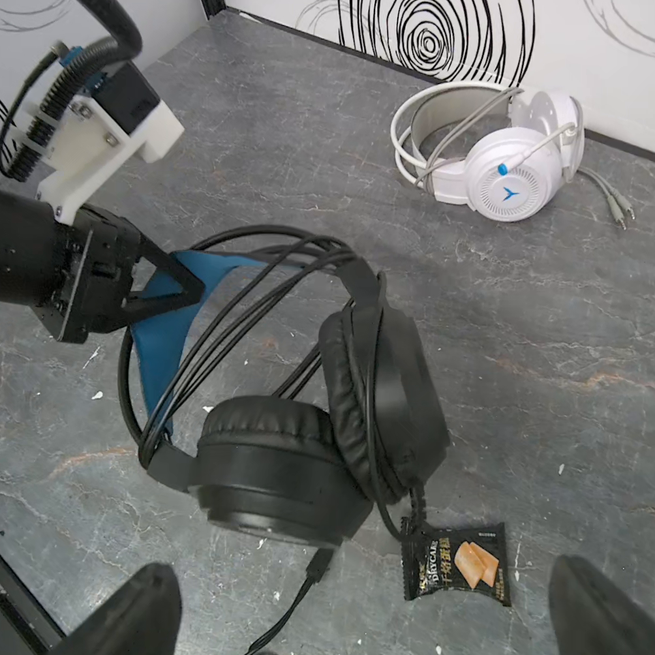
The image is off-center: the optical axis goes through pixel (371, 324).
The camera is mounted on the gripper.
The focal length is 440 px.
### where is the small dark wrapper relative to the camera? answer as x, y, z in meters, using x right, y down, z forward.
(0.051, 0.170, 0.326)

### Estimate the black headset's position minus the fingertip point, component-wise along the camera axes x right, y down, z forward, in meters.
(-0.032, 0.011, 0.111)

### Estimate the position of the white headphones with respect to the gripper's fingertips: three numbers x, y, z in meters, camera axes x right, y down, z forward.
(0.135, -0.186, 0.357)

